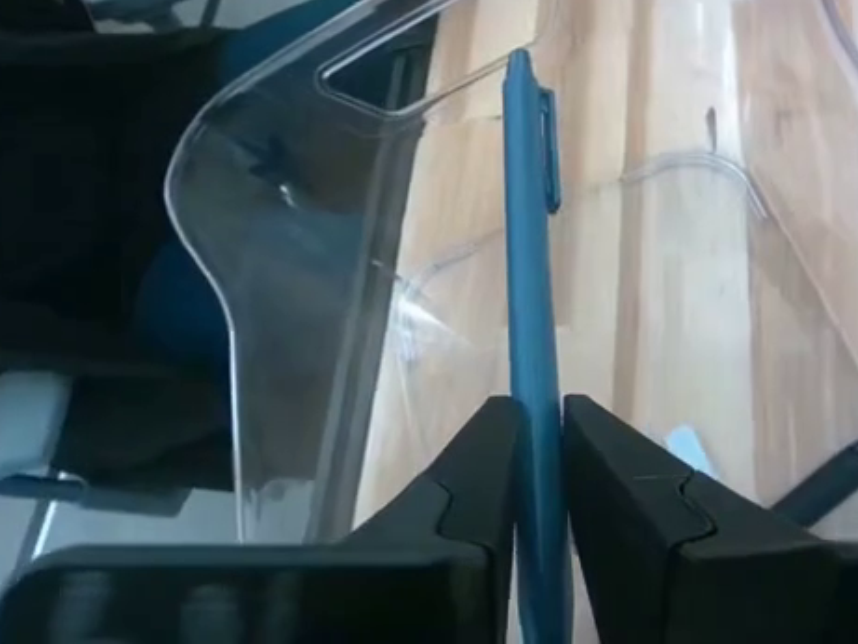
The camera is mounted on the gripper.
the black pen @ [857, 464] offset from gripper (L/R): Right by 9.7 cm
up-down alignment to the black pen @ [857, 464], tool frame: Down by 4.5 cm
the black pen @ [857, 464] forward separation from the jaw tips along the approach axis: 4.9 cm
